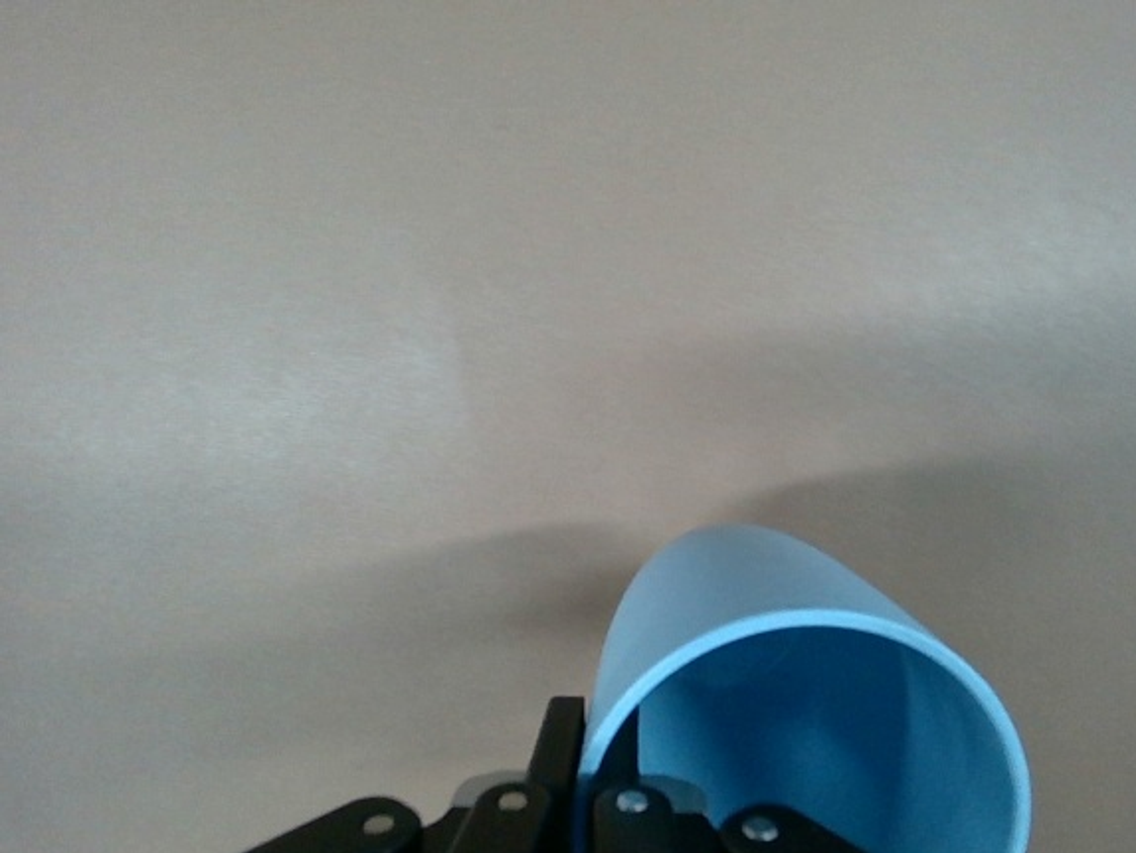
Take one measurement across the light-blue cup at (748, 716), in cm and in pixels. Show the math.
Actual size ≈ 7.3 cm
Opposite edges: (590, 708), (1017, 732)
Apparent size = sqrt((1017 - 590)^2 + (732 - 708)^2) = 428 px
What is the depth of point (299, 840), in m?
0.108
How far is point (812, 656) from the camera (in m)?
0.234
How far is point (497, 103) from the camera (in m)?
0.269
